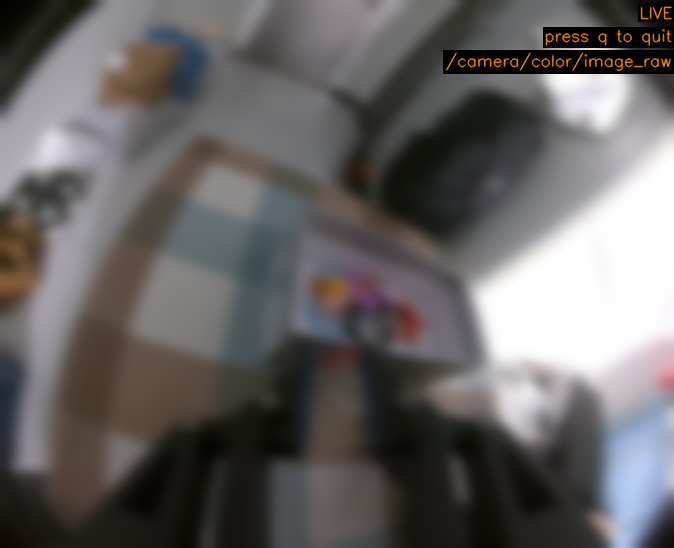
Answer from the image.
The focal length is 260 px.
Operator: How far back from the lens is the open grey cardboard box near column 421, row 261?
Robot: 0.225 meters
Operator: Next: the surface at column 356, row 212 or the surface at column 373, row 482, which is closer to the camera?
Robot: the surface at column 373, row 482
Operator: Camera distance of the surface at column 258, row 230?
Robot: 0.215 meters
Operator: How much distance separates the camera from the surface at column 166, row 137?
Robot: 0.717 meters
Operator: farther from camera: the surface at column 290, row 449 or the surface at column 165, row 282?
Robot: the surface at column 165, row 282
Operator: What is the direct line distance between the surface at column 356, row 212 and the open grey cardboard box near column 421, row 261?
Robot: 0.123 meters
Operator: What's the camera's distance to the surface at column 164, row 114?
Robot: 0.625 meters
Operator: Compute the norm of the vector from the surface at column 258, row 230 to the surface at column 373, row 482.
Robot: 0.227 meters
